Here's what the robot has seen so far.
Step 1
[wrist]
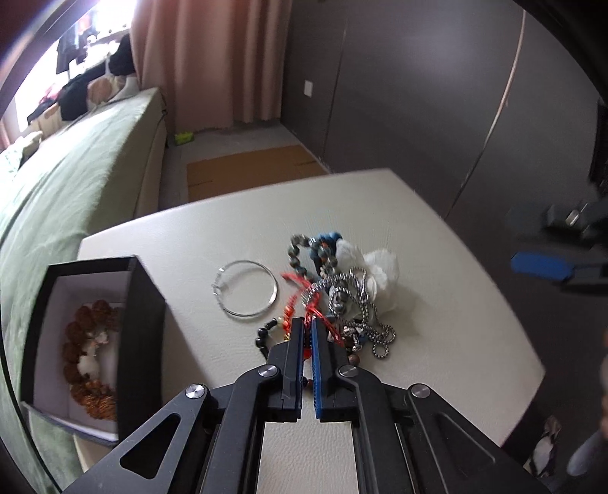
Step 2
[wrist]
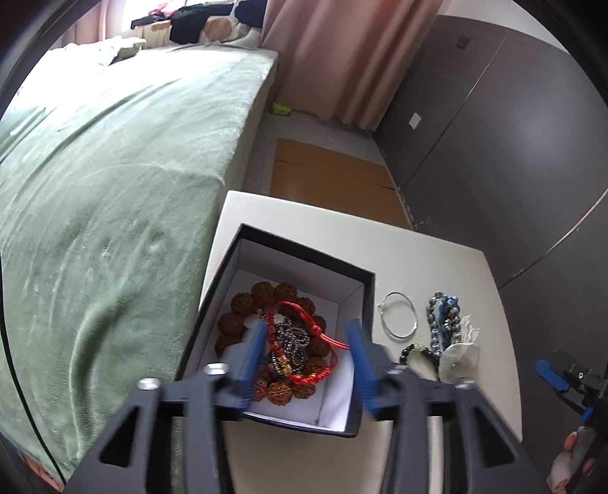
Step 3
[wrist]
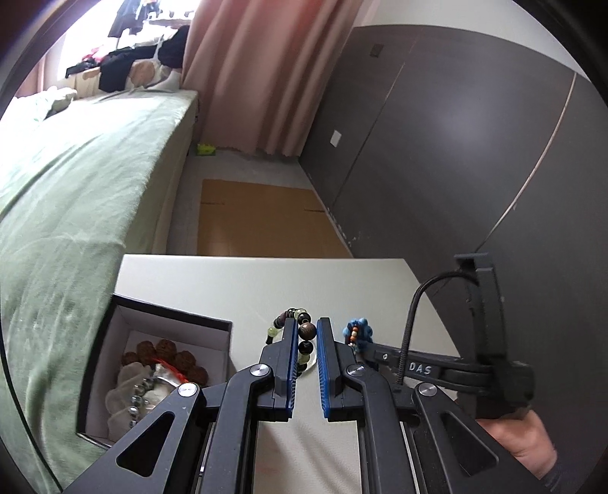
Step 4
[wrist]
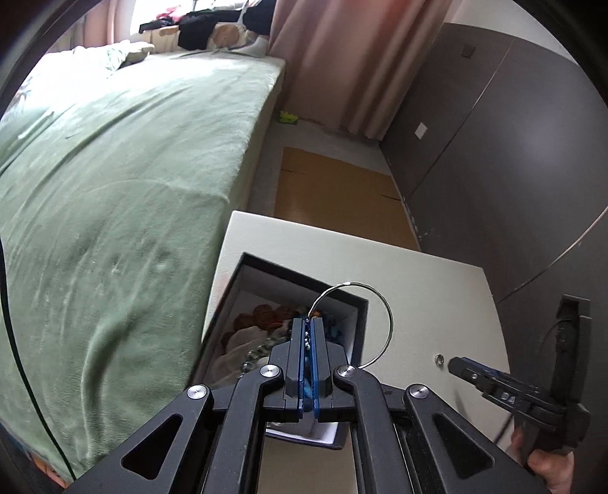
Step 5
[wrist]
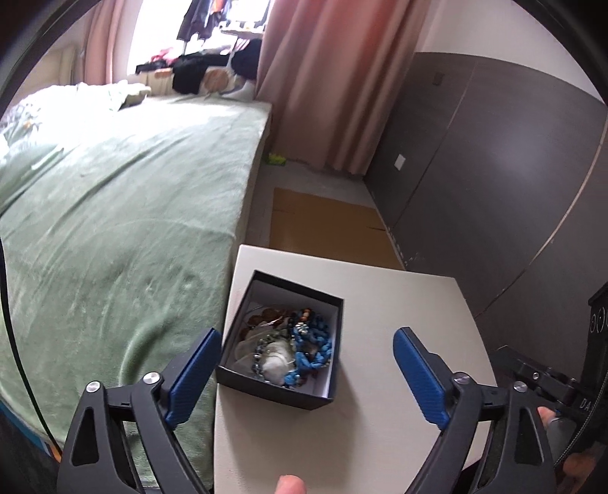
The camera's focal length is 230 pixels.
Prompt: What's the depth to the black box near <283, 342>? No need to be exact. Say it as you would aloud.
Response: twenty-three centimetres

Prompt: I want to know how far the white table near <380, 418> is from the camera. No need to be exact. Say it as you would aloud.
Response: twenty-two centimetres

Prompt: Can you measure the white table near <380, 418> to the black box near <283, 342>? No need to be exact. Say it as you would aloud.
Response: fifteen centimetres

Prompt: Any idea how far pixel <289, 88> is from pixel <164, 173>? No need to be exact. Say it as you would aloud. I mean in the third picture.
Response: one hundred eleven centimetres

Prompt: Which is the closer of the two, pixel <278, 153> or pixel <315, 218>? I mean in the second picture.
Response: pixel <315, 218>

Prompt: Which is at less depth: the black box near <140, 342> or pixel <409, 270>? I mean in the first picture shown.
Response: the black box near <140, 342>

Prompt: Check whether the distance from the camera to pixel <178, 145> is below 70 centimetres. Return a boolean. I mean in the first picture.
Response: false

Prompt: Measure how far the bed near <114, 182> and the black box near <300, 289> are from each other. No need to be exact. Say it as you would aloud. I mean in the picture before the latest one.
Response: thirty centimetres

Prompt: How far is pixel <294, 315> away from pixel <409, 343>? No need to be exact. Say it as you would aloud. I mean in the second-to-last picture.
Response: fourteen centimetres

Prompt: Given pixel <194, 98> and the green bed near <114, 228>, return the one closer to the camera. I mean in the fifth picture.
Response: the green bed near <114, 228>

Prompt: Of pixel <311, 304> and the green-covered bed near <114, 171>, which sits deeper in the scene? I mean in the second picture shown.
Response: the green-covered bed near <114, 171>

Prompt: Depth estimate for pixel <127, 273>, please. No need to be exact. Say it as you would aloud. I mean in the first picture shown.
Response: twelve centimetres

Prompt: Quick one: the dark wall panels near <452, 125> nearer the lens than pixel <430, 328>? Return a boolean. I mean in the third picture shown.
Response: false

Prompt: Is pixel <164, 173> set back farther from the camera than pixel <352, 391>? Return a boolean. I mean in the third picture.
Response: true

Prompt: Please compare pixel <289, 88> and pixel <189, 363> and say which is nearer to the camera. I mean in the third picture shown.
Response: pixel <189, 363>

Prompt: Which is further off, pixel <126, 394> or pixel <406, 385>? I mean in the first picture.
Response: pixel <406, 385>

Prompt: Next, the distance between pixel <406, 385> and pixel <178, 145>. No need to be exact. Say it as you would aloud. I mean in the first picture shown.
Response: one hundred sixty-five centimetres

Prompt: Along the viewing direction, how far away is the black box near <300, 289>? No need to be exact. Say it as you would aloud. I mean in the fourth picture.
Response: eighteen centimetres

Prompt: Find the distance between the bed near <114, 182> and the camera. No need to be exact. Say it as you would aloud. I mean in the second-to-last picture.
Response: twenty-three centimetres

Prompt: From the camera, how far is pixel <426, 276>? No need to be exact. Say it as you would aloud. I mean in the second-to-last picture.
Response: thirty centimetres

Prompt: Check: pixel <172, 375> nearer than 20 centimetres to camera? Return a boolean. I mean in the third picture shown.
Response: true

